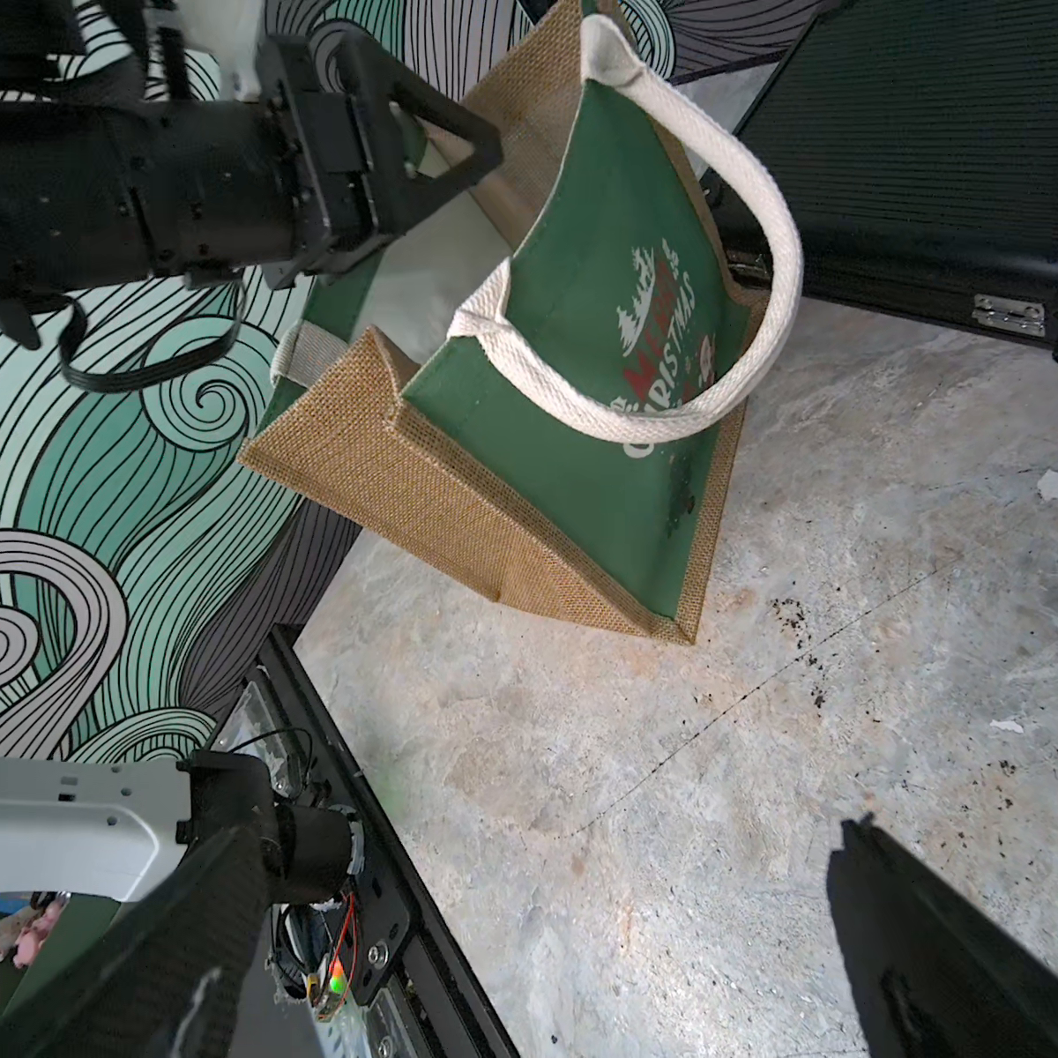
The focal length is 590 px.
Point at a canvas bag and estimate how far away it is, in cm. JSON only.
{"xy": [536, 460], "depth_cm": 27.6}
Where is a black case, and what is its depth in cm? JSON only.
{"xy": [1041, 170], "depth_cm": 29.0}
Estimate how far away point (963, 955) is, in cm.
6.6
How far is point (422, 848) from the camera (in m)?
0.446
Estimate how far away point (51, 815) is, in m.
0.332
